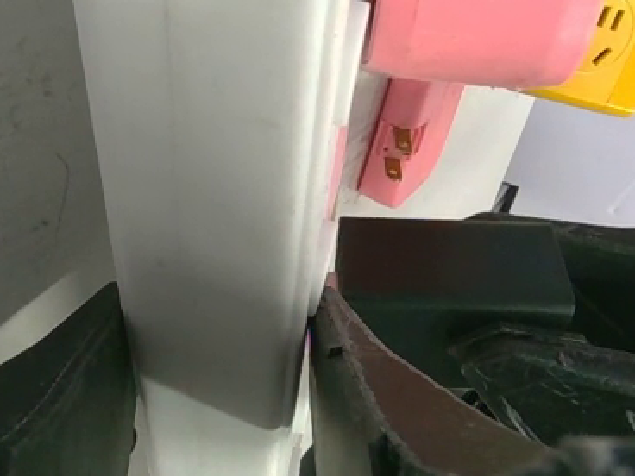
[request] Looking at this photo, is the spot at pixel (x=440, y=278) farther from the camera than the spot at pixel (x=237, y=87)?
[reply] yep
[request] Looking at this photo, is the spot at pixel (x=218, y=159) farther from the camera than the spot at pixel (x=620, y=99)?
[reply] nope
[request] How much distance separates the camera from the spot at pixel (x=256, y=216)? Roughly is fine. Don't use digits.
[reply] ninety-five millimetres
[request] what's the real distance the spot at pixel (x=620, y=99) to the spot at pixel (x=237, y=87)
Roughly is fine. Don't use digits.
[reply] two hundred seventy millimetres
